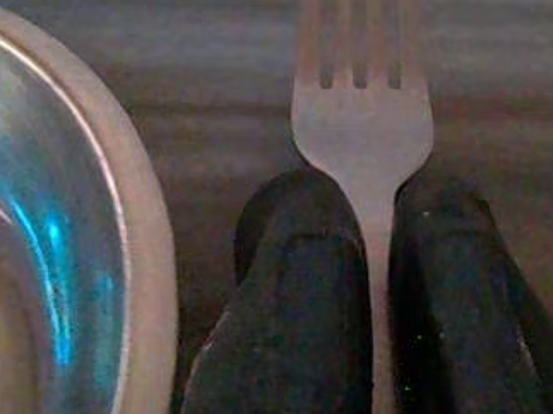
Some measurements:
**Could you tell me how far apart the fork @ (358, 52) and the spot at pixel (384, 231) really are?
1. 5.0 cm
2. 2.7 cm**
1

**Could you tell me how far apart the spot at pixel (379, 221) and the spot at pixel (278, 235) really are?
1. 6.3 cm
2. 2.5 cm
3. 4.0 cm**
2

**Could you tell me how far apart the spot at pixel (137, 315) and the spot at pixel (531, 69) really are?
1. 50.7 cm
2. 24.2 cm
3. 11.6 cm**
3

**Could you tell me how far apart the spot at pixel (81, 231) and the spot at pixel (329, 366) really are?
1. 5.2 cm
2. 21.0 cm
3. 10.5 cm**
1

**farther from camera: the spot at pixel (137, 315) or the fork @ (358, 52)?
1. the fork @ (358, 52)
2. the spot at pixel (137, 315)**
1

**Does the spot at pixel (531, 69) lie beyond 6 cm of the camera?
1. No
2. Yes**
2

